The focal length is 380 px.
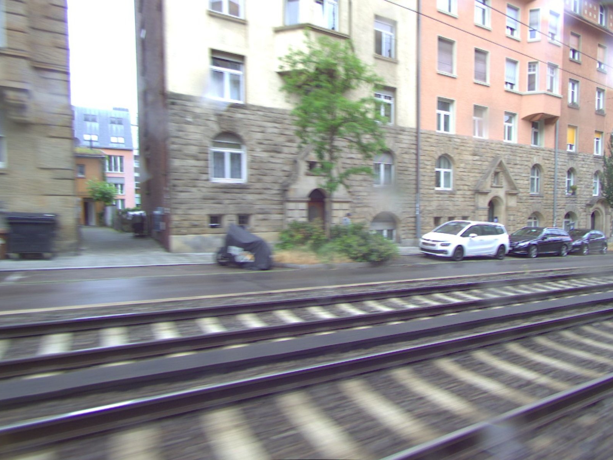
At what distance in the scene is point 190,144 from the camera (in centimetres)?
1504

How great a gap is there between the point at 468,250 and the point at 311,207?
788cm

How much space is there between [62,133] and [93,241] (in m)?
7.30

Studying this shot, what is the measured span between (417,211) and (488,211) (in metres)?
7.43

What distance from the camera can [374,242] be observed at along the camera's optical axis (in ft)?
44.2

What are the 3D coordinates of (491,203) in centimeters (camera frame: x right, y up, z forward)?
(1247, 171, 2509)

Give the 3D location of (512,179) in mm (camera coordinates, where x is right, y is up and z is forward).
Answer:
(13629, 3228, 24552)

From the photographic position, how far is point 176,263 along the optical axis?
1252 cm

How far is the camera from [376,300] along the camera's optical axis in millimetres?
7892

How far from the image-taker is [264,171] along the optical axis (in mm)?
16540

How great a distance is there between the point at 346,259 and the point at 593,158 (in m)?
28.9

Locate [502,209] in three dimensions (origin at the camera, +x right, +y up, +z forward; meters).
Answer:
(13.04, 1.34, 24.71)

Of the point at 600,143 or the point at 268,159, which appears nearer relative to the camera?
the point at 268,159

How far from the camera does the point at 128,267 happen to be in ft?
37.8

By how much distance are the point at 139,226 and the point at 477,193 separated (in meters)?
20.0

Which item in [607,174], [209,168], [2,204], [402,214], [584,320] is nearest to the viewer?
[584,320]

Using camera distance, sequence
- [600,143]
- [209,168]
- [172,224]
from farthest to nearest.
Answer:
[600,143] > [209,168] > [172,224]

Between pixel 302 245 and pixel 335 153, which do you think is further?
pixel 335 153

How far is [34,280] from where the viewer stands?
9551 millimetres

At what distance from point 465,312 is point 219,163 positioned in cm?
1226

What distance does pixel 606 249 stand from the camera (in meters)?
22.3

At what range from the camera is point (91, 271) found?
36.0ft
